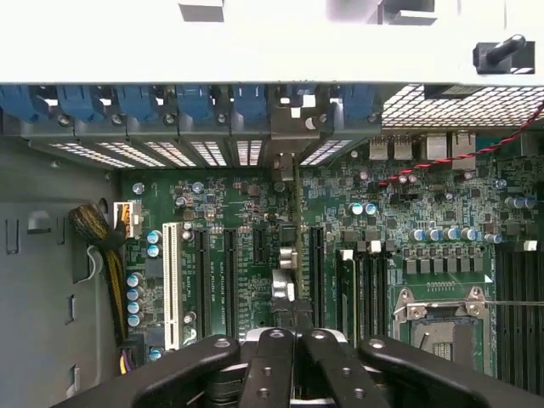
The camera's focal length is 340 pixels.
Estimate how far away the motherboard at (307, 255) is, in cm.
25.4
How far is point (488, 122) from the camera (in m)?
0.208
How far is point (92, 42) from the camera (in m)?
0.090
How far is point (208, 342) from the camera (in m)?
0.103
